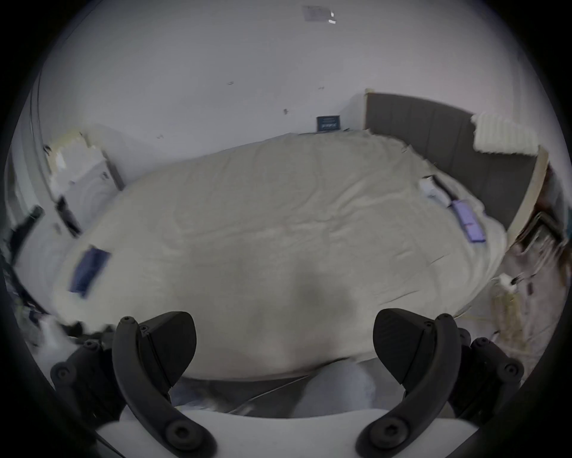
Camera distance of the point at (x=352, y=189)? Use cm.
Maybe 45.4 cm.
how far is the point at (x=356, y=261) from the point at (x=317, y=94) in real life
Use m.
About 1.180 m apart.
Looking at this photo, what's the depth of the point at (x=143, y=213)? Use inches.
About 21.0 in.
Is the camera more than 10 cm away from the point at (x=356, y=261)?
Yes.
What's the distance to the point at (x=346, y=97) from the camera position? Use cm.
93.6 cm.
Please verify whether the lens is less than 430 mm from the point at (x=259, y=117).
No.
